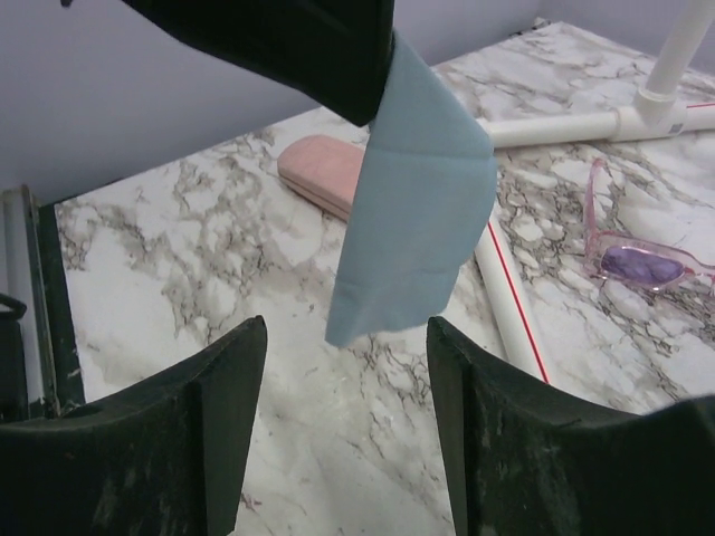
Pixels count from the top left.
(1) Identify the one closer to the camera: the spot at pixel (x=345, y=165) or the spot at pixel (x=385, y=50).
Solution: The spot at pixel (x=385, y=50).
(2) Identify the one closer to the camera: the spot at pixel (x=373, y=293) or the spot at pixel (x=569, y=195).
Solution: The spot at pixel (x=373, y=293).
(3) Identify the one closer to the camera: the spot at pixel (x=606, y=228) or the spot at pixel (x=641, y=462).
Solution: The spot at pixel (x=641, y=462).
